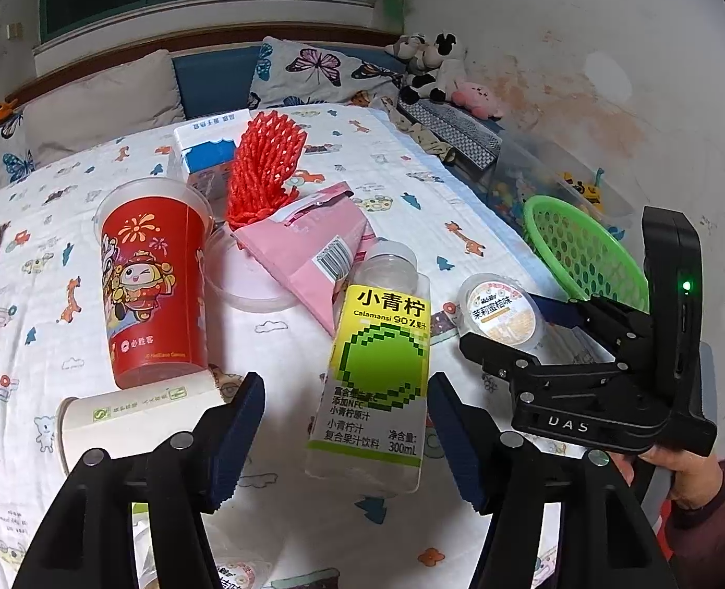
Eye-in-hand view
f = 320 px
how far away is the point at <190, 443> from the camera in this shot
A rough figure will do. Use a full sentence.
From the viewpoint of this photo, the point at <190, 443> is 69mm away.

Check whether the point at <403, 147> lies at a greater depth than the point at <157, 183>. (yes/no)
yes

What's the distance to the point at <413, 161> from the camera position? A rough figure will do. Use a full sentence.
From the viewpoint of this photo, the point at <413, 161> is 412mm away.

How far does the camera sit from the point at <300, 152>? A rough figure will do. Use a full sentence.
The point at <300, 152> is at a depth of 218mm.

